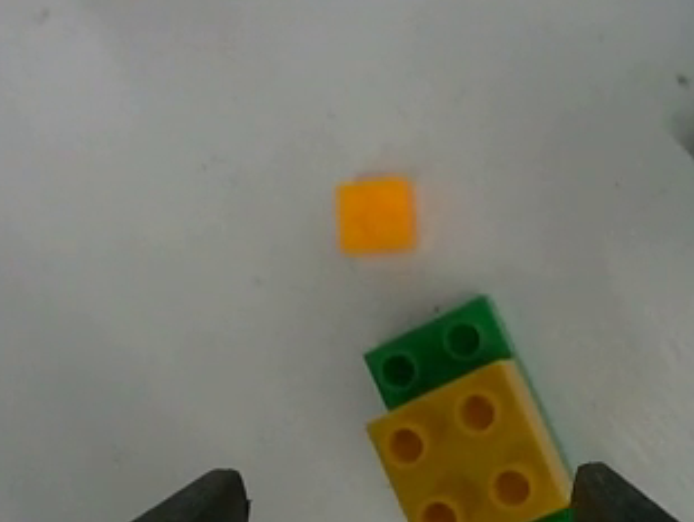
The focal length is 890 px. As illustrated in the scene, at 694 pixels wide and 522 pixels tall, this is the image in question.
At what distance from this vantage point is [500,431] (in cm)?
16.9

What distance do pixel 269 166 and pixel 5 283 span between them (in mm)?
80

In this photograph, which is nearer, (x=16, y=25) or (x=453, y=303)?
(x=453, y=303)

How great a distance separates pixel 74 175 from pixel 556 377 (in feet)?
0.439

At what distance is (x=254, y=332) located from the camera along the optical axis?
22.0 centimetres

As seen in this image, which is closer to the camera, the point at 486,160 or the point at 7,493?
the point at 486,160

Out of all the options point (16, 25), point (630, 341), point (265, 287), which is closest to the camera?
point (630, 341)

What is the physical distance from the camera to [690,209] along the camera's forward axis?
18.8 cm

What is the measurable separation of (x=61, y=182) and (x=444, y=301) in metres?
0.107

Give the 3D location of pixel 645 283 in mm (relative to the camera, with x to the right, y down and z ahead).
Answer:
(66, 5, 190)

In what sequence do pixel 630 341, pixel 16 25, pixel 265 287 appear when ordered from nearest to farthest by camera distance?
1. pixel 630 341
2. pixel 265 287
3. pixel 16 25

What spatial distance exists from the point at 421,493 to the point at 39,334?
0.120 meters

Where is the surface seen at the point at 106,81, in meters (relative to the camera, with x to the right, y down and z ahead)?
(-0.061, -0.045, 0.239)

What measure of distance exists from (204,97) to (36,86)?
0.159 feet

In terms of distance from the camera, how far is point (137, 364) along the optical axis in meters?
0.230

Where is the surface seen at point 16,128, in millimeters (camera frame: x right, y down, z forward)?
(-86, -34, 247)

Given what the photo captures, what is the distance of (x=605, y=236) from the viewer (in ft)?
0.636

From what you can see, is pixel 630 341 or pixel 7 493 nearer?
pixel 630 341

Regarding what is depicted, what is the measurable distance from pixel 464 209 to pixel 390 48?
0.042 meters

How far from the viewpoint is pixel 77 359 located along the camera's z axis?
0.236 m

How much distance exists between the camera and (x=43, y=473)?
236 millimetres

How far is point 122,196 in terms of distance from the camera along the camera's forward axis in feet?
0.772

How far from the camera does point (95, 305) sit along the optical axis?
9.26 inches
